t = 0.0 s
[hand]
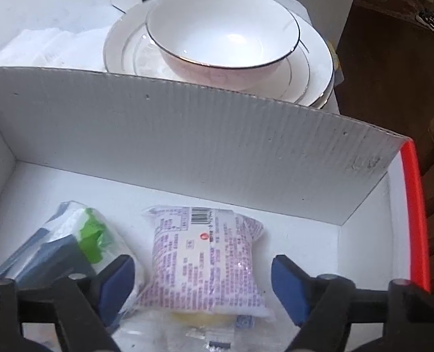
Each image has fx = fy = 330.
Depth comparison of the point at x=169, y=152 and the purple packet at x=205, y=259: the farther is the point at x=169, y=152.
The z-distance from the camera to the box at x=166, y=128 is 0.192 meters.
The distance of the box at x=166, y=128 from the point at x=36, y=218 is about 0.131 meters.
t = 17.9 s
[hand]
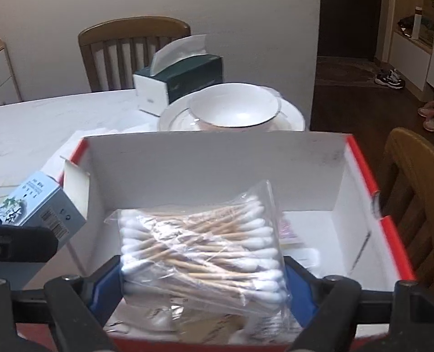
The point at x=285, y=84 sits 1.354 meters from the camera.
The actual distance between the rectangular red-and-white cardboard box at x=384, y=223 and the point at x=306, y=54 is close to 1.186 meters.
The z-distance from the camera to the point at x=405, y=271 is 0.195 meters.
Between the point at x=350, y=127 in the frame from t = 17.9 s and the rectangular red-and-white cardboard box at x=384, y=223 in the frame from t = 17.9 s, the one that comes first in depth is the rectangular red-and-white cardboard box at x=384, y=223 in the frame from t = 17.9 s.
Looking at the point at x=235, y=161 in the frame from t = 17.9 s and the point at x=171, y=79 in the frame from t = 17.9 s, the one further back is the point at x=171, y=79 in the frame from t = 17.9 s.
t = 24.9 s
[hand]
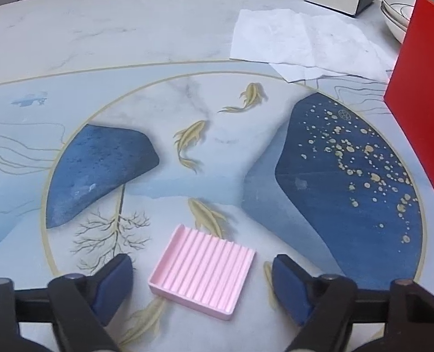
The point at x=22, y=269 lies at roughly 0.157 meters from the camera.
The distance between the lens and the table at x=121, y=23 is 0.369 meters.
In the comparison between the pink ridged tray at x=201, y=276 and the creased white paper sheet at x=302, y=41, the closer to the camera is the pink ridged tray.
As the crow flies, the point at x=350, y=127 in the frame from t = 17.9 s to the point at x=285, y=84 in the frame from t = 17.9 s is 0.801 meters.
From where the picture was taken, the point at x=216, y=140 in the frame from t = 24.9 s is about 0.230 meters away.
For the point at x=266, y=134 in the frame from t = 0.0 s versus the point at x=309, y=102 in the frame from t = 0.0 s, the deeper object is the point at x=309, y=102 in the frame from t = 0.0 s.
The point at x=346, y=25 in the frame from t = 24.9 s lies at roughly 0.391 meters from the camera.
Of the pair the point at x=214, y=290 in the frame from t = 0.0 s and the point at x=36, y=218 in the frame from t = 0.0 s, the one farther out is the point at x=36, y=218 in the frame from t = 0.0 s.
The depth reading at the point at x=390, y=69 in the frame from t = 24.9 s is 0.321 meters.
